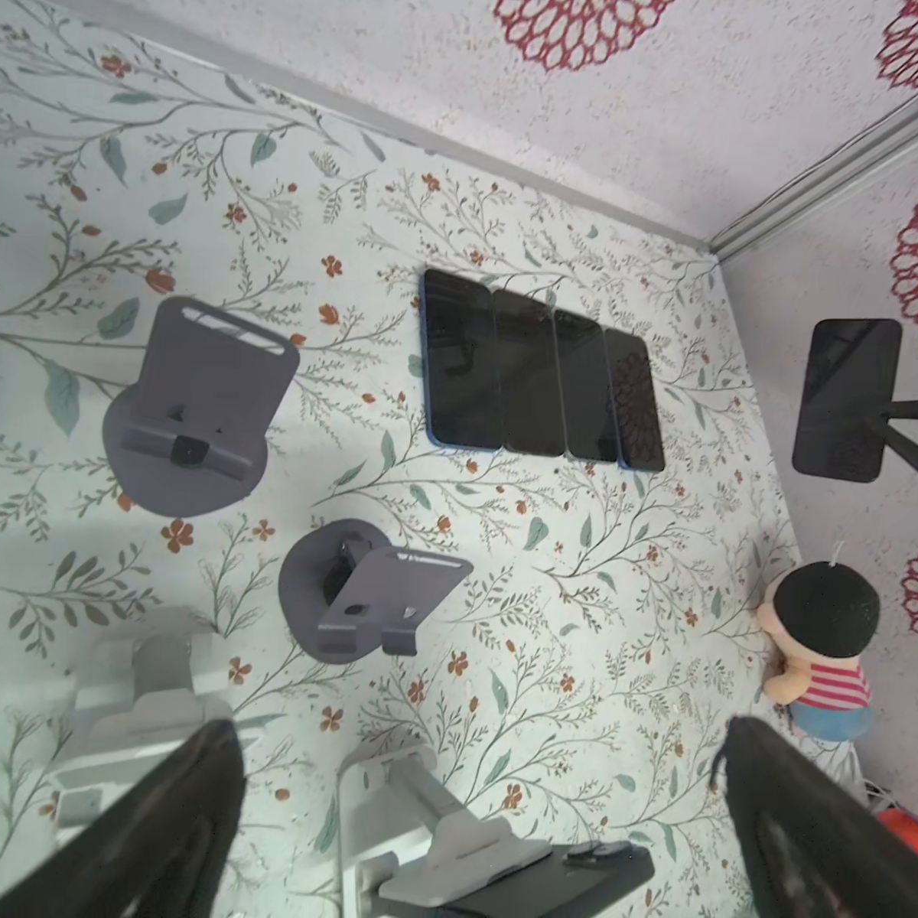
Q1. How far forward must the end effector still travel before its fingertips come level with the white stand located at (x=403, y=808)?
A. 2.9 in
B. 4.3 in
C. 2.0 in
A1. B

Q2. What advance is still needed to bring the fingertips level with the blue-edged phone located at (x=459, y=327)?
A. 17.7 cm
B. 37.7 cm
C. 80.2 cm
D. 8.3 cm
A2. B

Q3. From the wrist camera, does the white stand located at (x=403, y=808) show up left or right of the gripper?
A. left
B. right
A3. A

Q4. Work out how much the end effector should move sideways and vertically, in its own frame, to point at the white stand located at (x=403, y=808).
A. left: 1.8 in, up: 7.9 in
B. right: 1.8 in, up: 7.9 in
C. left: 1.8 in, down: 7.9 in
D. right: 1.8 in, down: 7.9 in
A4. C

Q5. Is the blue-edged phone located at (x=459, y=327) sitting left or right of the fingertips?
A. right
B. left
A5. B

